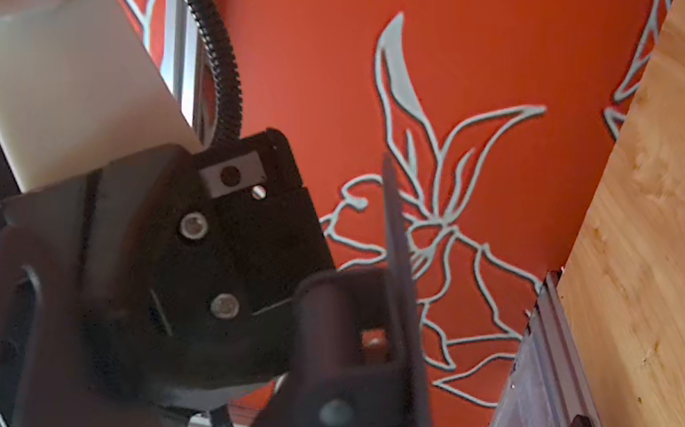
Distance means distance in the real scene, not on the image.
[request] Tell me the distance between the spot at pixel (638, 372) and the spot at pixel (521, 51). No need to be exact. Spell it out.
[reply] thirty-two centimetres
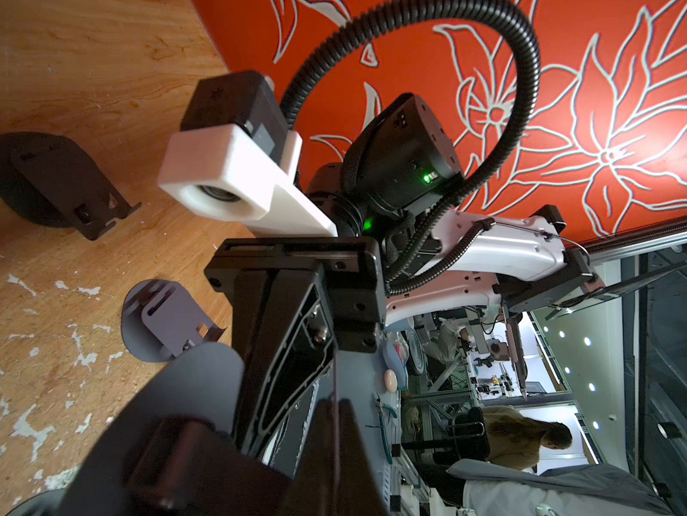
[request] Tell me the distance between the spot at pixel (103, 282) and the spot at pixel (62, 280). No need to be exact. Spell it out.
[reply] three centimetres
